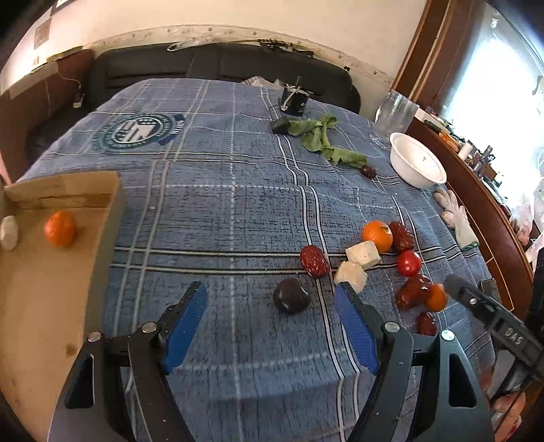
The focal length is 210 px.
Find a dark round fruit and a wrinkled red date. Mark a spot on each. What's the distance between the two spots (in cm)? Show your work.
Dark round fruit: at (291, 298), depth ≈ 13.8 cm
Wrinkled red date: at (312, 258), depth ≈ 16.4 cm
Difference in the image plane ≈ 3.1 cm
Depth difference = 16.4 - 13.8 = 2.6 cm
Straight-line distance = √(difference in the image plane² + depth difference²) = √(3.1² + 2.6²) = 4.0 cm
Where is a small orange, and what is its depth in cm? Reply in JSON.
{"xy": [376, 232], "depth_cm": 19.4}
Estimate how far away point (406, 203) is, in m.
0.287
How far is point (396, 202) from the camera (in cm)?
26.3
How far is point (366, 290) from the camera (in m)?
0.176
